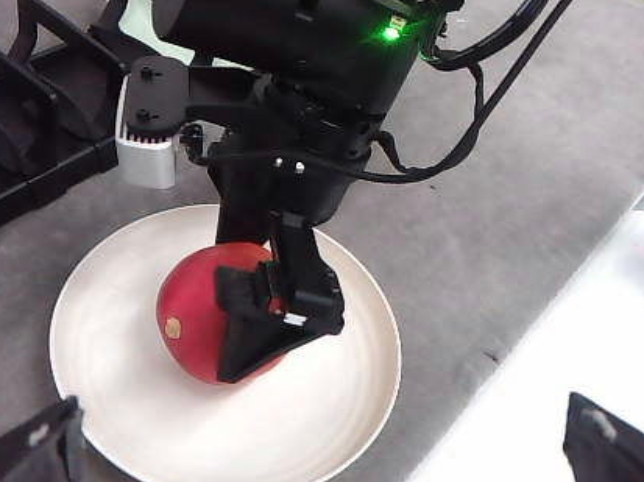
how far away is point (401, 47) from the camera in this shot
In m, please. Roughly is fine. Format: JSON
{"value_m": 0.30}
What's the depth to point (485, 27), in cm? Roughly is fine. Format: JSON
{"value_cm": 77}
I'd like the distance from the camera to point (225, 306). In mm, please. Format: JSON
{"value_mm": 334}
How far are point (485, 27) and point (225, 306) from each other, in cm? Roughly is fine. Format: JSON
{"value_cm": 55}
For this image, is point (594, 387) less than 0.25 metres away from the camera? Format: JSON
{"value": false}
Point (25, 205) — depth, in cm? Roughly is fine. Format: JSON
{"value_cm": 47}
